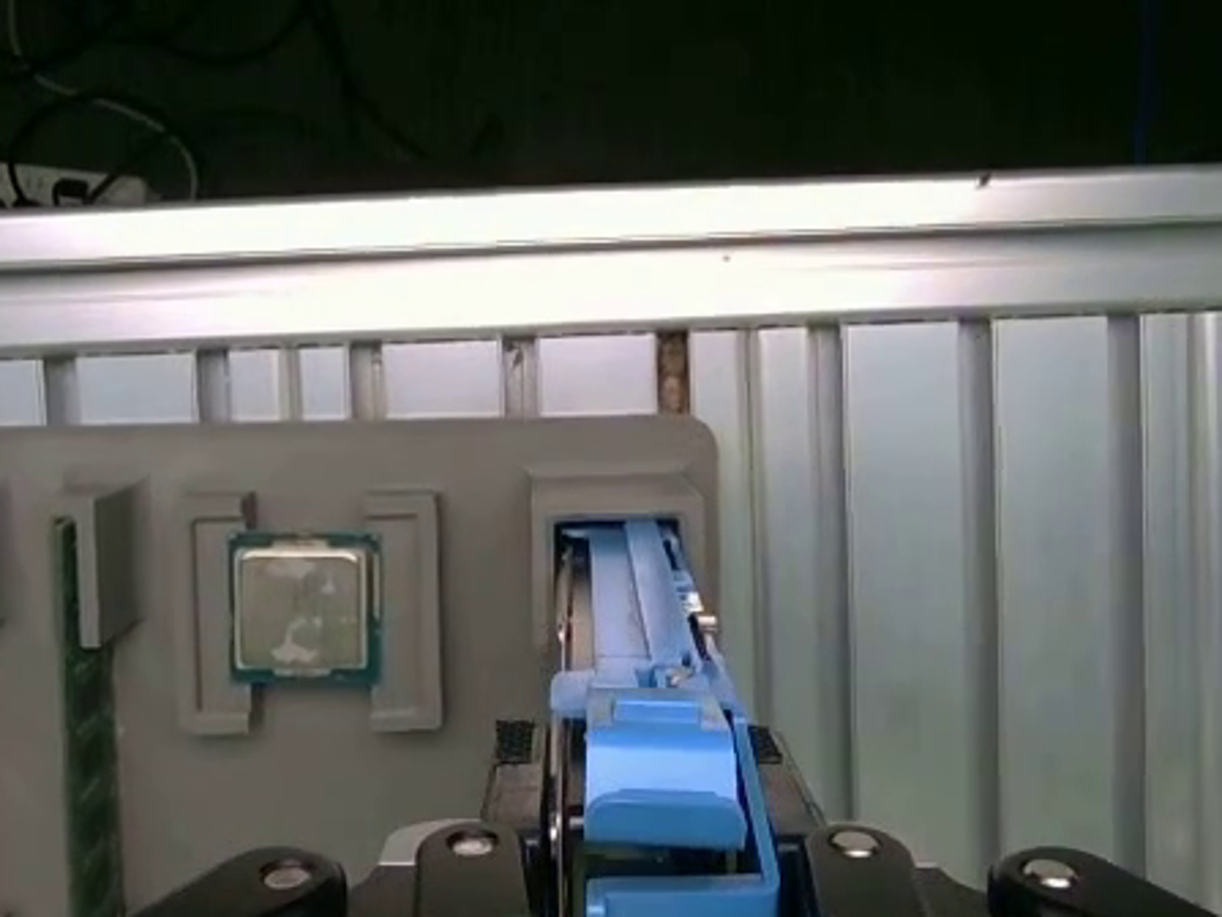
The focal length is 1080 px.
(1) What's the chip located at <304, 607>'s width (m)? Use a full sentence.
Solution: The width of the chip located at <304, 607> is 0.036 metres.
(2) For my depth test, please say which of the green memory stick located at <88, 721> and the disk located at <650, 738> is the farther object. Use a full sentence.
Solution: Of the green memory stick located at <88, 721> and the disk located at <650, 738>, the camera is farther from the green memory stick.
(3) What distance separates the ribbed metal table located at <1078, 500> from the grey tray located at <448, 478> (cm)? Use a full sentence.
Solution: Measured in 3D, the distance from the ribbed metal table located at <1078, 500> to the grey tray located at <448, 478> is 16.7 centimetres.
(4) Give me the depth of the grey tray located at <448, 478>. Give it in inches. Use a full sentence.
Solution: Seen from the camera, the grey tray located at <448, 478> lies at a depth of 10.8 inches.
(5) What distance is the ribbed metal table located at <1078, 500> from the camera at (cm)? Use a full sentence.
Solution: The ribbed metal table located at <1078, 500> appears at a camera distance of 28.7 centimetres.
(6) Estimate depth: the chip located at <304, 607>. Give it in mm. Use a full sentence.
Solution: The chip located at <304, 607> has a depth from the camera of 262 millimetres.
